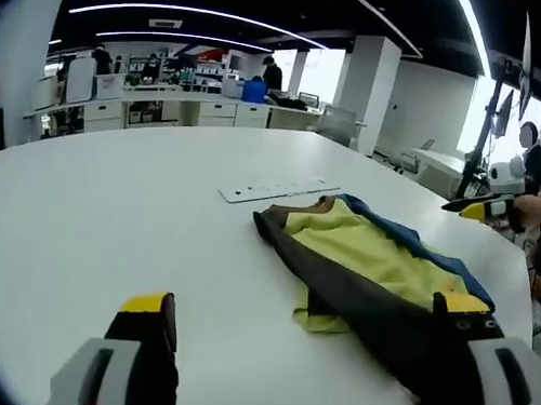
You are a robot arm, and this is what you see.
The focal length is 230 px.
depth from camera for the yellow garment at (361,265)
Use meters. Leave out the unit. 0.295
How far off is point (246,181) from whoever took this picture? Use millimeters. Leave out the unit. 489
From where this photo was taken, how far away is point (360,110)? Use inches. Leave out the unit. 148.4
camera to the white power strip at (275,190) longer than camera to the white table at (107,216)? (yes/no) yes
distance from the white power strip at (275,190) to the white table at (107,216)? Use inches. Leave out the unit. 13.1
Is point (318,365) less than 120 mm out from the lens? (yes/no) no
